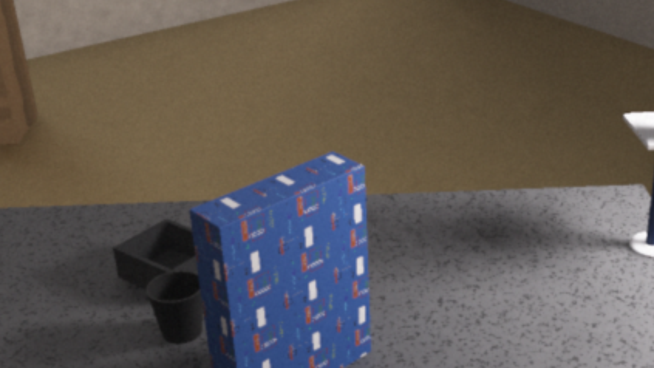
Hey, which is nearer the camera, the cup at <177, 314> or the surface at <243, 291>?
Options: the surface at <243, 291> | the cup at <177, 314>
the surface at <243, 291>
Estimate the true distance between the box at <283, 283> and the cup at <177, 314>.
Options: 8.9 inches | 5.3 inches
8.9 inches
closest to cam between the surface at <139, 271> and the surface at <330, 289>?
Options: the surface at <330, 289> | the surface at <139, 271>
the surface at <330, 289>
